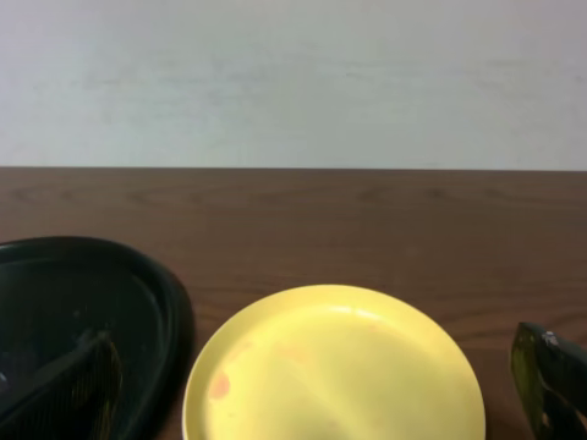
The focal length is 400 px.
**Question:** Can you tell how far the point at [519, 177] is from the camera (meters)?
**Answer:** 0.585 meters

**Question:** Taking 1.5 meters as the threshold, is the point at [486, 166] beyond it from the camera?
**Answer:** no

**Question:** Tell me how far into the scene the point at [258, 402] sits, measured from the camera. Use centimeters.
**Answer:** 27.1 centimeters

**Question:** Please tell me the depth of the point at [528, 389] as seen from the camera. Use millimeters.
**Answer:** 87 millimeters

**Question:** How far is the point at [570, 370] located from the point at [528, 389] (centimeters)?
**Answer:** 1.7 centimeters

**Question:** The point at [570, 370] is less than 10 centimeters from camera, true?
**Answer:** yes

